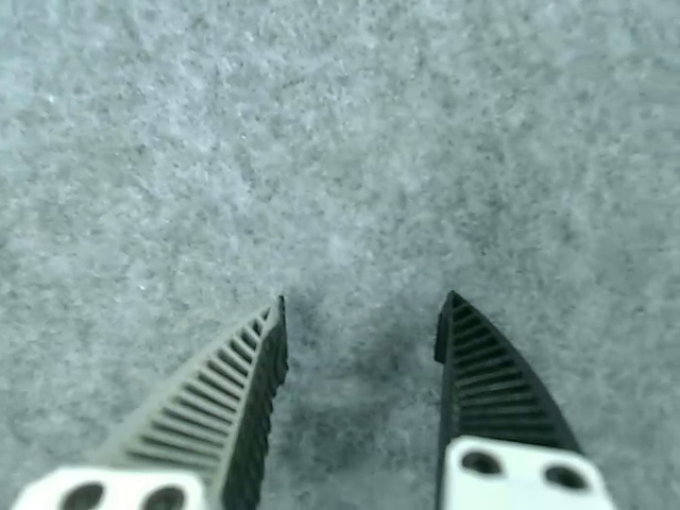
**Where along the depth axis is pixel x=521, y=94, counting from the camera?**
around 10.3 cm

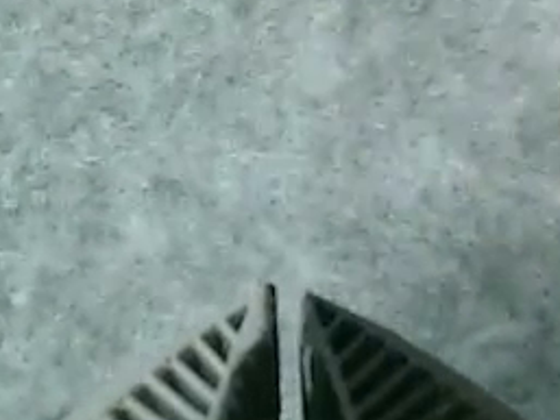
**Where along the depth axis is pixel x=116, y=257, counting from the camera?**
around 17.9 cm

